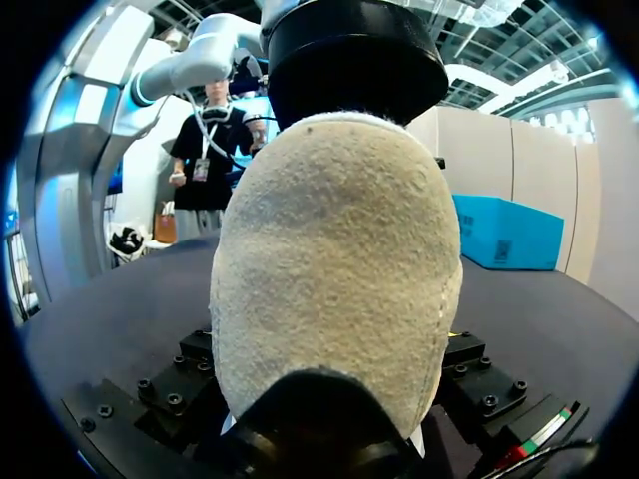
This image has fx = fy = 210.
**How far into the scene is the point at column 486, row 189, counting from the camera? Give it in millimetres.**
1514 mm, roughly.

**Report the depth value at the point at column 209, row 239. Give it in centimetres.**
41.1 cm, roughly.

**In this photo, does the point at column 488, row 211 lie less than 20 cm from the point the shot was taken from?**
no

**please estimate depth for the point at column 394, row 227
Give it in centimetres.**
About 4.8 cm from the camera.

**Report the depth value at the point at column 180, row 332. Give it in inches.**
It's roughly 5.0 in from the lens.

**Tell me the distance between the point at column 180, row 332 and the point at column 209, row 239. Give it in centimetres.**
~33.4 cm

